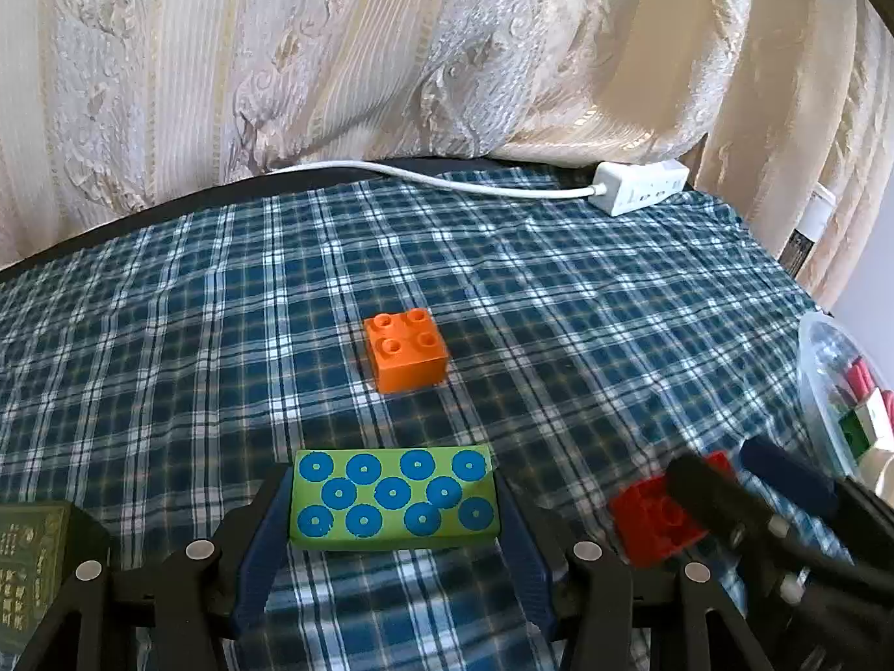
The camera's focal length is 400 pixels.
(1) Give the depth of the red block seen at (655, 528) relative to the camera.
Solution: 4.5 inches.
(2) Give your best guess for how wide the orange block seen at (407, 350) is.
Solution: 1.3 inches.
